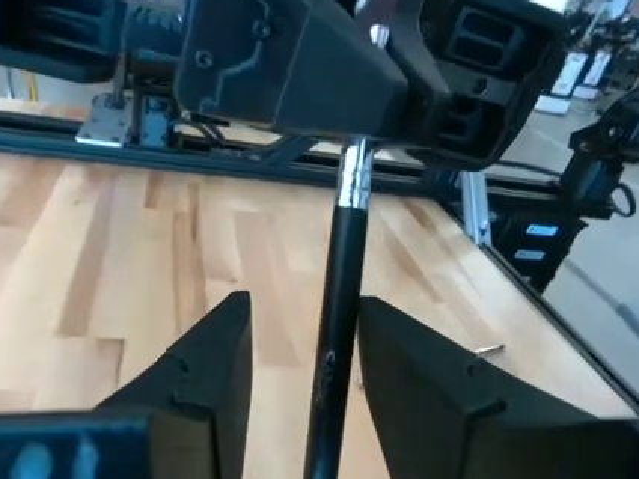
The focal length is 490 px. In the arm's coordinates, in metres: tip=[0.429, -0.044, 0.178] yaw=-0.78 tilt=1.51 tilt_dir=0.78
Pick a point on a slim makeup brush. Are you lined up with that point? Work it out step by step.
Slim makeup brush: pixel (333, 317)
Where the gripper would land, going straight down: (311, 315)
Offset right in the picture ≈ 0.004 m
Offset up in the picture ≈ -0.004 m
Picture right, in the arm's axes = (cos(yaw), sin(yaw)) = (cos(-0.78), sin(-0.78)) = (0.711, -0.703)
Picture up, in the arm's axes = (-sin(yaw), cos(yaw)) = (0.703, 0.711)
Move = offset right × picture right + offset up × picture up = 0.004 × (0.711, -0.703) + (-0.004) × (0.703, 0.711) = (0.000, -0.006) m
Target = tip + move = (0.429, -0.044) + (0.000, -0.006) = (0.429, -0.050) m
Length of the move = √(0.000² + (-0.006)²) = 0.006 m
Lined up (within 0.02 m)? 0.006 < 0.02, so yes
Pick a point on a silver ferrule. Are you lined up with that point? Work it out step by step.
Silver ferrule: pixel (353, 181)
Where the gripper would land, going straight down: (311, 315)
Offset right in the picture ≈ 0.003 m
Offset up in the picture ≈ 0.008 m
Picture right, in the arm's axes = (cos(yaw), sin(yaw)) = (cos(-0.78), sin(-0.78)) = (0.711, -0.703)
Picture up, in the arm's axes = (-sin(yaw), cos(yaw)) = (0.703, 0.711)
Move = offset right × picture right + offset up × picture up = 0.003 × (0.711, -0.703) + 0.008 × (0.703, 0.711) = (0.008, 0.004) m
Target = tip + move = (0.429, -0.044) + (0.008, 0.004) = (0.437, -0.040) m
Length of the move = √(0.008² + 0.004²) = 0.009 m
Lined up (within 0.02 m)? 0.009 < 0.02, so yes
